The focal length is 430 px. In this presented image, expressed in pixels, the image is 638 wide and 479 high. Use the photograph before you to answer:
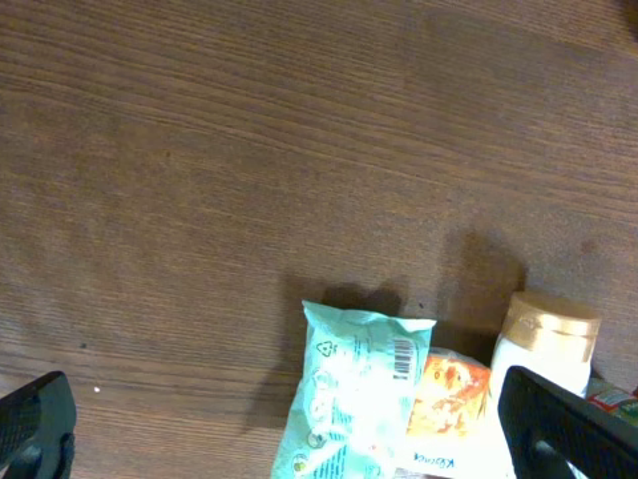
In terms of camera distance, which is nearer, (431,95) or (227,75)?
(227,75)

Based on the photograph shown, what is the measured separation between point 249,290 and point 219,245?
0.034 metres

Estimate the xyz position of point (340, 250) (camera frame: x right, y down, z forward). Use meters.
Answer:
(0.013, 0.007, 0.277)

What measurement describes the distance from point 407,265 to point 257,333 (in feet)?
0.349

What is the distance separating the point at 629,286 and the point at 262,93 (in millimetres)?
287

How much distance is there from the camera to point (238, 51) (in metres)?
0.254

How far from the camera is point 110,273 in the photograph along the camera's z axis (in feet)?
0.826

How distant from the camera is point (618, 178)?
0.307 metres

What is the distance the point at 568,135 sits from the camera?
0.976 ft

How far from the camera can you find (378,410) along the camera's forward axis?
0.253 metres

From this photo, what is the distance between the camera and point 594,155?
30.2 centimetres

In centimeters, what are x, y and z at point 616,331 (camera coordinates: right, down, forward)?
(21.1, 6.6, 31.9)

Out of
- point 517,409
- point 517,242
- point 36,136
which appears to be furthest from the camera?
point 517,242

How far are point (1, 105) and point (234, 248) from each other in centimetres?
15.6

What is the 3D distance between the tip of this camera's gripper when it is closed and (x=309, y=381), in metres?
0.164

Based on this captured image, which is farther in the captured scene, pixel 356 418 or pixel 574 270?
pixel 574 270

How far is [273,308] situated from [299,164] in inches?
3.60

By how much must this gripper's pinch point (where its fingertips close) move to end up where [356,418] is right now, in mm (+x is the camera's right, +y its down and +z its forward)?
(29, 69, 156)

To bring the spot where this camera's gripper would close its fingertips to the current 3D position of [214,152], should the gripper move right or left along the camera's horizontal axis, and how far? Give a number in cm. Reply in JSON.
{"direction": "left", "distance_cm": 5.6}

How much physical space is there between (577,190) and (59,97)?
1.097 ft

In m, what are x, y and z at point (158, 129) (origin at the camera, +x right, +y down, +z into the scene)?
(-0.095, -0.065, 0.249)

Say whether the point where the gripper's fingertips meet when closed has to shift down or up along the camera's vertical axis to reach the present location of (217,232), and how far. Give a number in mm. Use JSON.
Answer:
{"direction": "up", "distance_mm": 38}

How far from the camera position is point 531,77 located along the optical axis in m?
0.289

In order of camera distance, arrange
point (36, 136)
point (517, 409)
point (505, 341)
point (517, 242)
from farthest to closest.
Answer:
point (517, 242) → point (505, 341) → point (36, 136) → point (517, 409)

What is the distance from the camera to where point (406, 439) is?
267mm

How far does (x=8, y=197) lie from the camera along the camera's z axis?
0.237 metres

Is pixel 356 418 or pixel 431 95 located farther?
pixel 431 95
